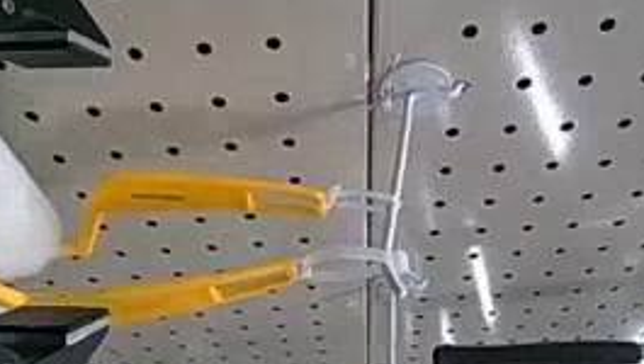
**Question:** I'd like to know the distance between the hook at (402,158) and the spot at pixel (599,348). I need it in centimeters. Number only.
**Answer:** 22.6

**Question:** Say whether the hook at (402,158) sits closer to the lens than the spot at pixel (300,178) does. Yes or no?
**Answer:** yes

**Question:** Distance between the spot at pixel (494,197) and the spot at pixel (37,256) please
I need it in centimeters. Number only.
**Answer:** 23.5

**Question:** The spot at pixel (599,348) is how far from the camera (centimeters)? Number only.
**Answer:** 33.7

